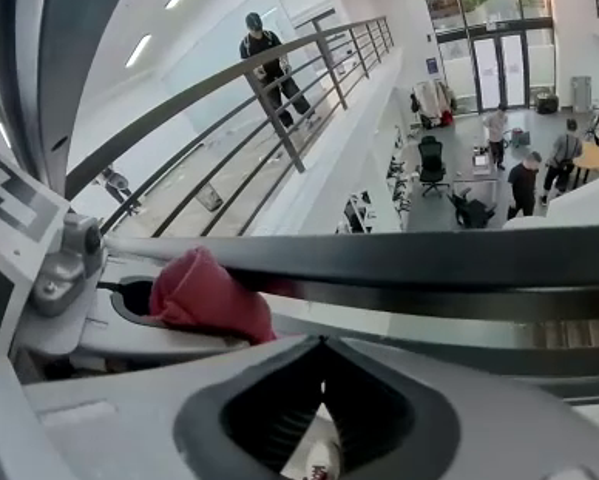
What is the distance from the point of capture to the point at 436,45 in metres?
4.45

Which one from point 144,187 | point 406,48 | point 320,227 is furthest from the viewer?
point 406,48

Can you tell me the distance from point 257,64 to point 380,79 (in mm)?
2386

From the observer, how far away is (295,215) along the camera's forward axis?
4.607 ft

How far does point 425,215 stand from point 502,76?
5.34 m

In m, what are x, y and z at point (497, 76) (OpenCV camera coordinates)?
(5.645, -4.714, 4.374)

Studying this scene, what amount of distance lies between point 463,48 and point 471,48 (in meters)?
0.23

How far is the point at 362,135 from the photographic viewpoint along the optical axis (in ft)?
6.92

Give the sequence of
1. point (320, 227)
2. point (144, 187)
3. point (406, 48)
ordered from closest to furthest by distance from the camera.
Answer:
1. point (144, 187)
2. point (320, 227)
3. point (406, 48)

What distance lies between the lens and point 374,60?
354.1 cm

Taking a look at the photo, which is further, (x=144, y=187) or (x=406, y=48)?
(x=406, y=48)

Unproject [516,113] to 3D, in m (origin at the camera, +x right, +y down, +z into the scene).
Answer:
(6.424, -3.753, 4.643)

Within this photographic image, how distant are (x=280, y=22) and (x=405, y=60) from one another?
13.106 ft

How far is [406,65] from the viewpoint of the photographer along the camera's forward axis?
17.053 feet

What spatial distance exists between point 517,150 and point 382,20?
15.623 ft

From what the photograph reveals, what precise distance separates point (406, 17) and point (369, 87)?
175.79 inches

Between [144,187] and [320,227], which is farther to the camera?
[320,227]

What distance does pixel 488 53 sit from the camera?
4044mm

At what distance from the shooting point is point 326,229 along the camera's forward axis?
1.62 m

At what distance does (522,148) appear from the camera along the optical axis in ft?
12.69

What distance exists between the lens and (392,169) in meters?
3.76

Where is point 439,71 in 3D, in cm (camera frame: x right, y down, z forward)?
(387.9, -477.3, 493.6)
